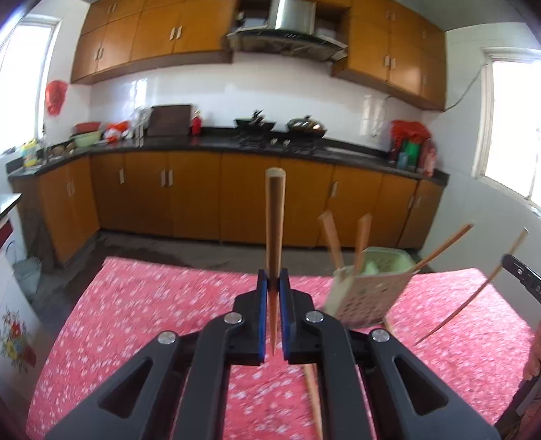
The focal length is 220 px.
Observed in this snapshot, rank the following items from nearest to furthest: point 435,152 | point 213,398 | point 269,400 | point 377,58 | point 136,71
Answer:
point 213,398
point 269,400
point 377,58
point 136,71
point 435,152

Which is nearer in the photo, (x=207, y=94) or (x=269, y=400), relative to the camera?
(x=269, y=400)

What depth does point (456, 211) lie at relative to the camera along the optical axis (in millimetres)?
1345

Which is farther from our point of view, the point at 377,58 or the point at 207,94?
the point at 207,94

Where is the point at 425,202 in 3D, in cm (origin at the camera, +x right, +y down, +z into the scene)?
(137.3, -15.9, 154.6)

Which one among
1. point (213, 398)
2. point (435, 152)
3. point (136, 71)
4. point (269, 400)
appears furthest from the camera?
point (435, 152)

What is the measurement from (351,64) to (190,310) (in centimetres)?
179.6

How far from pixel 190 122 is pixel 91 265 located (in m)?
1.444

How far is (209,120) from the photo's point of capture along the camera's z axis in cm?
173.1

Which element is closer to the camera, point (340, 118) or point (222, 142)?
point (222, 142)

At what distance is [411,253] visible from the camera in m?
1.829

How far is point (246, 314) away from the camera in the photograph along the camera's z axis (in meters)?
0.083

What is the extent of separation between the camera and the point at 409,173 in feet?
4.734

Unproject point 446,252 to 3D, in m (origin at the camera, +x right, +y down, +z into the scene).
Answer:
(1.586, 0.285, 1.439)

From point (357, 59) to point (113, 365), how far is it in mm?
2001

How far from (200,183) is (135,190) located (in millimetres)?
544

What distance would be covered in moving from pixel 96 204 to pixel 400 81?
279.4 cm

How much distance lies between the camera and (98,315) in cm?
27.1

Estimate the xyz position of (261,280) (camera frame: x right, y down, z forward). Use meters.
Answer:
(-0.005, 0.031, 0.106)

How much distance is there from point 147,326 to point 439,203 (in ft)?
7.339

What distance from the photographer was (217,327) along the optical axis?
0.070m

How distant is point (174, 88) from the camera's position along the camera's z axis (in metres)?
1.571

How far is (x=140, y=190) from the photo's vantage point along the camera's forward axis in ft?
4.563
